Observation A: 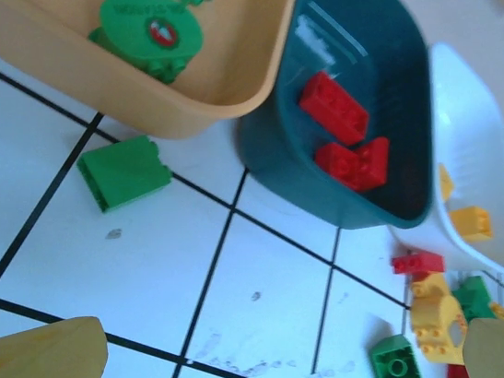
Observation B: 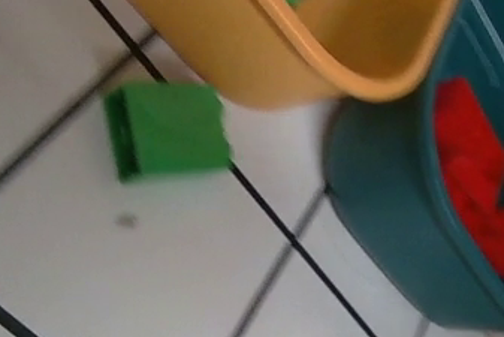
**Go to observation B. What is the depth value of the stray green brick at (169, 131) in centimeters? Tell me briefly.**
It's 20.0 centimetres away.

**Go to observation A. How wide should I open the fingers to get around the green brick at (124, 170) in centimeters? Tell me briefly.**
About 4.1 centimetres, judging by the image.

